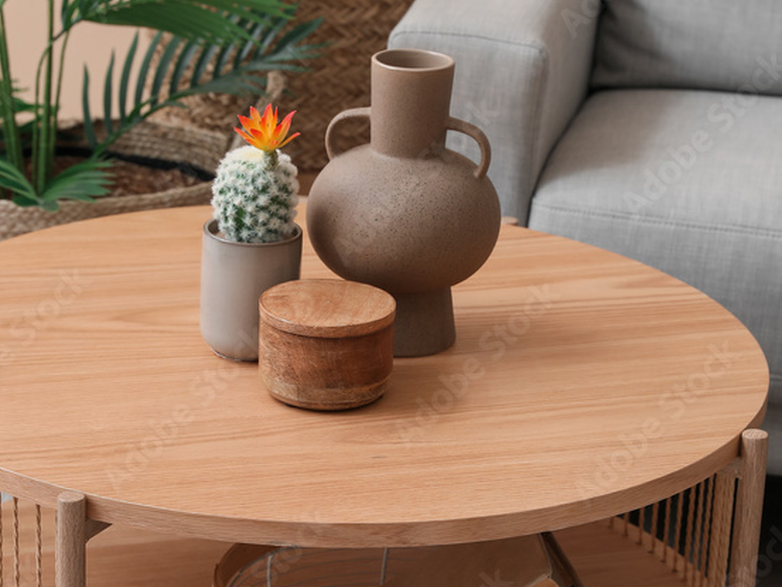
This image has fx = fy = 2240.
Report the depth value at the wooden lidded box @ (325, 343).
1.84 m
Please tell me the depth of the surface at (555, 367) as seen from the camera.
1.96 m
When you look at this photo, can you tell me which of the two, the woven seagrass basket planter @ (348, 10) or the gray ceramic pot @ (241, 287), is positioned farther away from the camera that took it?
The woven seagrass basket planter
Can you tell how far the brown ceramic vase @ (406, 198) is from the camera?
1.91 m
Does the surface at (731, 235) lie farther from the camera than the wooden lid @ (327, 307)? Reply YES or NO.
YES
What's the depth to the surface at (723, 245)?
2.39 m
For the log: distance between the brown ceramic vase @ (406, 198) and the woven seagrass basket planter @ (348, 10)?
1.14 m
